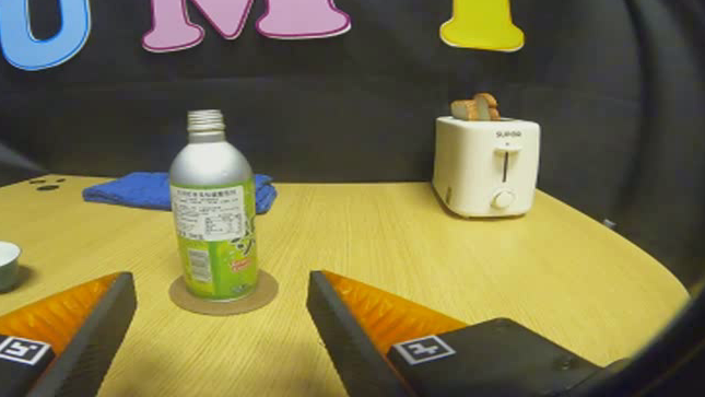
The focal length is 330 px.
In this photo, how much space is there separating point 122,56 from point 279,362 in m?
0.63

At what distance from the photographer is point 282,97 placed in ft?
1.77

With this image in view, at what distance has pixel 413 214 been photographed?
476 mm

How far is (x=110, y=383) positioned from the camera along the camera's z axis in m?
0.13

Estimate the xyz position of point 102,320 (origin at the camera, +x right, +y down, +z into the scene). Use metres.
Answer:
(-0.077, 0.051, 0.079)

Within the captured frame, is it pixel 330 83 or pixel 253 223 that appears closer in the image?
pixel 253 223

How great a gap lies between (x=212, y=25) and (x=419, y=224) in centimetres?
48.7

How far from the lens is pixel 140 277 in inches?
10.16

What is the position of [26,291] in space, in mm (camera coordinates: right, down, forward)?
(-277, 113, 176)

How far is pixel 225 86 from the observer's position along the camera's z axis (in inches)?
20.35

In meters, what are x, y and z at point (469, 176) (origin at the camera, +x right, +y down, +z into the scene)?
(0.170, -0.028, 0.436)

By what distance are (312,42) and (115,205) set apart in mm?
455

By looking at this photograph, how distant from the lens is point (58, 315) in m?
0.07

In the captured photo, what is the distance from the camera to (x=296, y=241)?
382 mm

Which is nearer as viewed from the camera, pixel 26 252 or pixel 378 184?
pixel 26 252

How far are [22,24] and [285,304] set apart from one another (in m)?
0.83

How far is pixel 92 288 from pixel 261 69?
506 millimetres

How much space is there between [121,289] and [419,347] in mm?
115

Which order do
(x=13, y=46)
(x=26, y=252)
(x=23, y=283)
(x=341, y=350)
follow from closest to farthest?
(x=341, y=350), (x=23, y=283), (x=26, y=252), (x=13, y=46)

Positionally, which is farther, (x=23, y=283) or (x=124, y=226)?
(x=124, y=226)

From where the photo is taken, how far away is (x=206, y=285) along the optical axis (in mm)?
239

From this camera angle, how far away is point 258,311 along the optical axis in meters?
0.24

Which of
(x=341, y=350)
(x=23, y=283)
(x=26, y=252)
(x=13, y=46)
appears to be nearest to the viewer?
(x=341, y=350)
